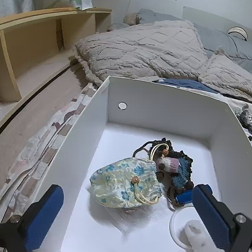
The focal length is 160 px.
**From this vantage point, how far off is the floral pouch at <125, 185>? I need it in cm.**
Around 19.4 centimetres

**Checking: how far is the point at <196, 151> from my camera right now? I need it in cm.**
Around 30.6 centimetres

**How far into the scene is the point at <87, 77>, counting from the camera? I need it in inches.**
Around 18.3 inches

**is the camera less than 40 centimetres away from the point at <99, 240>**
Yep

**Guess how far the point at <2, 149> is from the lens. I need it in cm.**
Around 27.7 centimetres

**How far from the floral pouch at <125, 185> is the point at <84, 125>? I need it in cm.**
Around 9.8 centimetres

